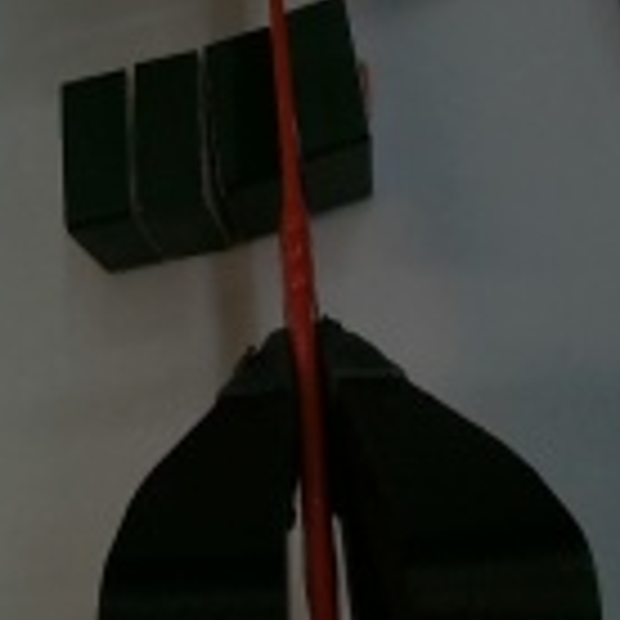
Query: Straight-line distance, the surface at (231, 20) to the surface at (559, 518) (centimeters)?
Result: 21.4
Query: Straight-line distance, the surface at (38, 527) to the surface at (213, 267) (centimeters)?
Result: 8.8
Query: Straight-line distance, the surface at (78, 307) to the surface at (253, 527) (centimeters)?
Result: 18.4
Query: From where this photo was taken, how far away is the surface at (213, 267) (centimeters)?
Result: 24.2
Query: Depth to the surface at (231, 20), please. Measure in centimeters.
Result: 25.9
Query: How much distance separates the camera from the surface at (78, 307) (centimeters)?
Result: 24.6
